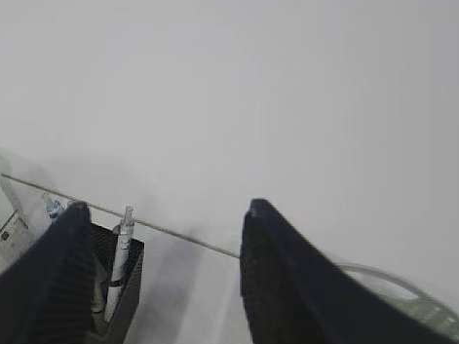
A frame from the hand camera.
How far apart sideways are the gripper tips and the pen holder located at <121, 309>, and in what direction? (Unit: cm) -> 2.9 to the left
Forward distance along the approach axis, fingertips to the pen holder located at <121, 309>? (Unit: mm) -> 151
